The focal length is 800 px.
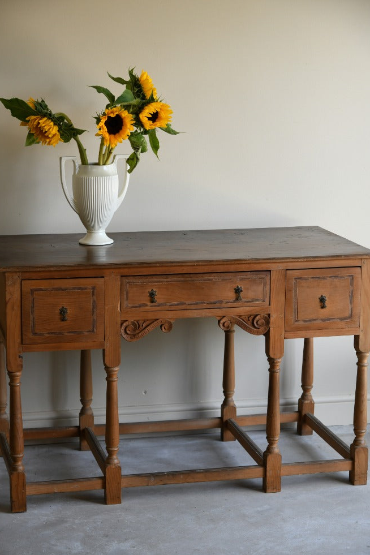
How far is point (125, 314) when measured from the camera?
9.07 feet

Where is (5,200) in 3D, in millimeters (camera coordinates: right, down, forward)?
(-726, -312, 3230)

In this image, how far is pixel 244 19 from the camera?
3.30 meters

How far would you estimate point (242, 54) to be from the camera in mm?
3327

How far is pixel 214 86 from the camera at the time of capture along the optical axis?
3.32m

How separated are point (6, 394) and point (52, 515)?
697 mm

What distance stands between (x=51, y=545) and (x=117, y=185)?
1292 millimetres

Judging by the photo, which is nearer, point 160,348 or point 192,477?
point 192,477

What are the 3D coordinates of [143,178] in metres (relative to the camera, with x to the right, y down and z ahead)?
(-0.17, -0.41, 3.34)

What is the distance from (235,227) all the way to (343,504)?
1237mm

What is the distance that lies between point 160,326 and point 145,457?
71cm

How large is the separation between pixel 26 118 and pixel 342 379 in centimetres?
186

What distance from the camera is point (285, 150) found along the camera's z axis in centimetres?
345

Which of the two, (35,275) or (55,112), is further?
(55,112)

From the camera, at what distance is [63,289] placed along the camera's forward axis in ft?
8.79

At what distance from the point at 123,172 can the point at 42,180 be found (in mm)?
336

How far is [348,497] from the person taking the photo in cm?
297

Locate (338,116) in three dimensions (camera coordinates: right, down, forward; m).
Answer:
(0.66, -0.70, 3.47)

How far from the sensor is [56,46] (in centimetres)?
316

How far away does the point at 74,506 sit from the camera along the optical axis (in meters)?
2.86

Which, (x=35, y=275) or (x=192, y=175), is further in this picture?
(x=192, y=175)
